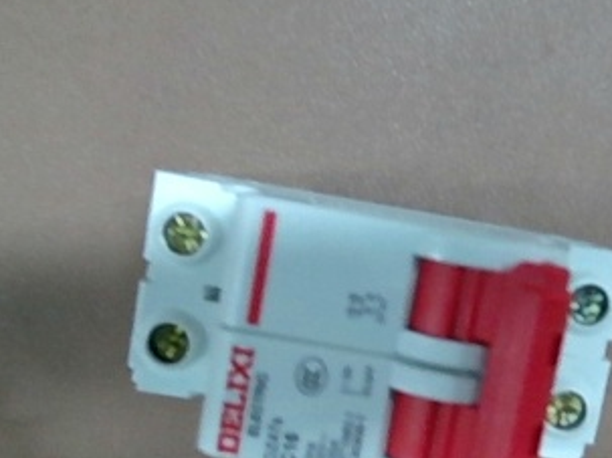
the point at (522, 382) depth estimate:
0.09 m
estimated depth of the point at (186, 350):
0.13 m
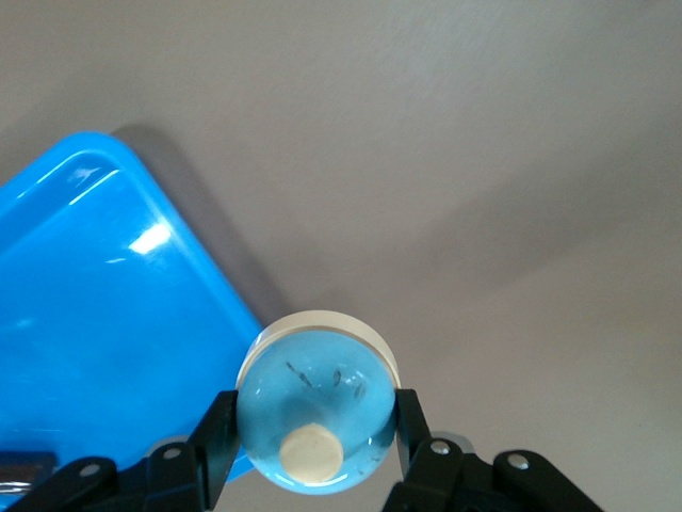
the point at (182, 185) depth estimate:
0.30 m
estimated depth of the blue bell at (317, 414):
0.13 m
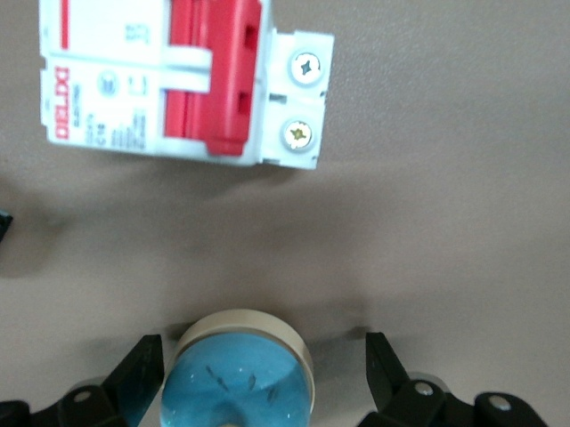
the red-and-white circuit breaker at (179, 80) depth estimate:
0.07 m
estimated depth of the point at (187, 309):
0.15 m
